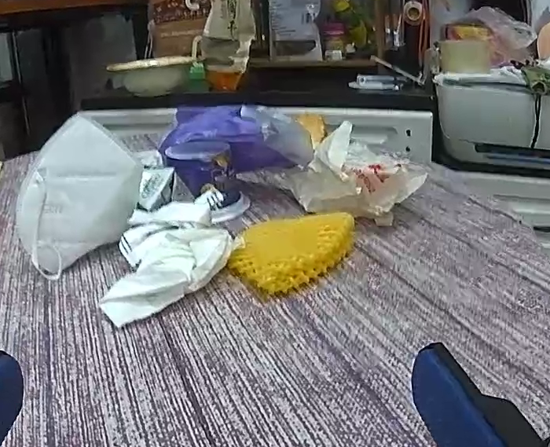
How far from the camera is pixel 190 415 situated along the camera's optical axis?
0.22 m

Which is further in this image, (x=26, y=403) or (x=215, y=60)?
(x=215, y=60)

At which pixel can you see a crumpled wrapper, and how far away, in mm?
[355, 177], 385 mm

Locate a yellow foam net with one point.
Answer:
(291,247)

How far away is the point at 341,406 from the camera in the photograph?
0.23 m

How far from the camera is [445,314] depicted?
0.962 feet

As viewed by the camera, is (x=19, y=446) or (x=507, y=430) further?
(x=19, y=446)

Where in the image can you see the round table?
(218,432)

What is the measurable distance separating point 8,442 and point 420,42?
1.15 meters

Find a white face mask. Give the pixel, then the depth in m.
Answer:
(75,194), 0.347 m

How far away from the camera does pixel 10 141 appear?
4.992 feet

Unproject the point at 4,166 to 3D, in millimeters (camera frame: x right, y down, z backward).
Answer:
(-424, -90, -672)

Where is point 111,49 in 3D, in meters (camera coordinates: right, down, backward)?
(-0.507, -0.555, -1.397)

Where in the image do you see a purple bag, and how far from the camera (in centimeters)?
(250, 133), 41.2 centimeters

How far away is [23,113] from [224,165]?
1.38 meters

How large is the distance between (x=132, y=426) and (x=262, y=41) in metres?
1.05

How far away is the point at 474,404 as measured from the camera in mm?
86

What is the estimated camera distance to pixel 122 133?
1.02 m

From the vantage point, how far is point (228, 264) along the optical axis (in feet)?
1.16

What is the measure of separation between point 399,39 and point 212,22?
1.500 ft

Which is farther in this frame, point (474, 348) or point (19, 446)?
point (474, 348)

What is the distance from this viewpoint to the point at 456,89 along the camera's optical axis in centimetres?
77.7
